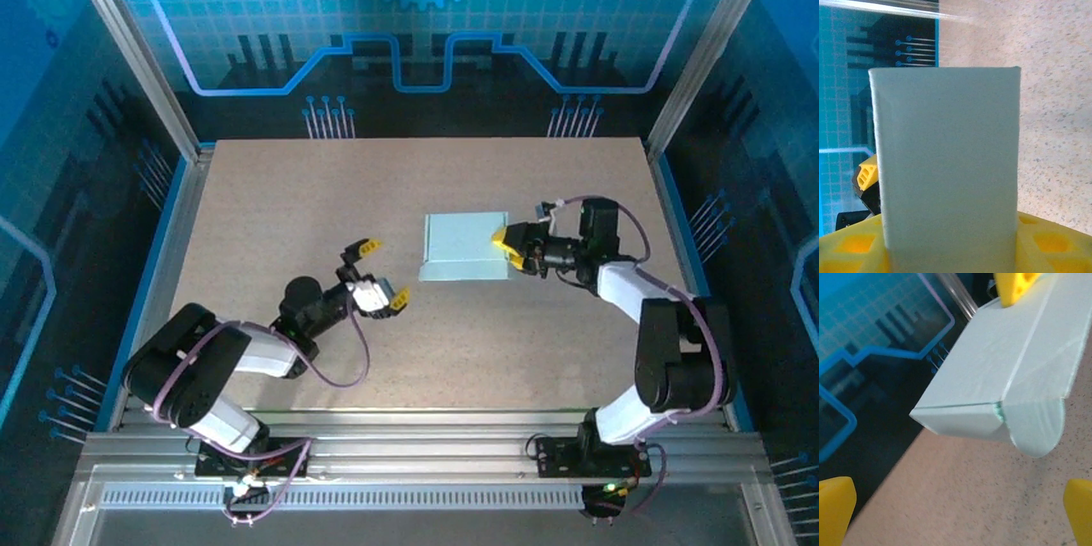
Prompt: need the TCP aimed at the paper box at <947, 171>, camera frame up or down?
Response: Go up to aim at the paper box at <947, 171>.

